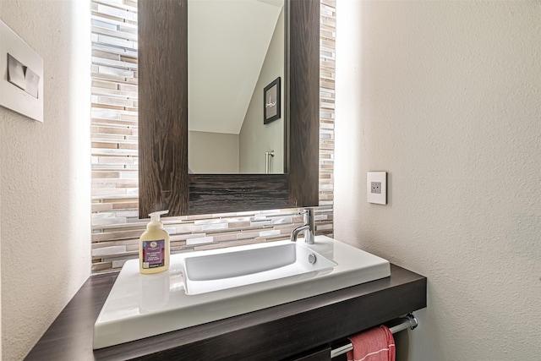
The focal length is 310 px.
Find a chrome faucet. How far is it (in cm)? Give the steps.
Location: (305, 227)
Opposite edges: (296, 241), (312, 208)
Size in the image = √((312 - 296)² + (241 - 208)²) = 37 px
Actual size ≈ 13.3 cm
Distance from the camera = focal length × actual size / size in the image = 310 × 13.3 / 37 = 111.4 cm
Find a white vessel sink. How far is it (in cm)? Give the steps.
Location: (228, 287)
Opposite edges: (99, 314), (385, 261)
Size in the image = √((385 - 99)² + (314 - 261)²) = 291 px
Actual size ≈ 77.2 cm
Distance from the camera = focal length × actual size / size in the image = 310 × 77.2 / 291 = 82.2 cm
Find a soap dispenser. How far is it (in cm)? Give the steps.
Location: (154, 246)
Opposite edges: (151, 272), (157, 211)
Size in the image = √((157 - 151)² + (272 - 211)²) = 61 px
Actual size ≈ 17.3 cm
Distance from the camera = focal length × actual size / size in the image = 310 × 17.3 / 61 = 87.9 cm
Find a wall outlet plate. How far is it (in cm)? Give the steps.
Location: (376, 188)
Opposite edges: (375, 172), (377, 204)
Size in the image = √((377 - 375)² + (204 - 172)²) = 32 px
Actual size ≈ 11.2 cm
Distance from the camera = focal length × actual size / size in the image = 310 × 11.2 / 32 = 108.5 cm
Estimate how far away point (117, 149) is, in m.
0.964
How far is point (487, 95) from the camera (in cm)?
78.0
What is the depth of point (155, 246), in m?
0.868
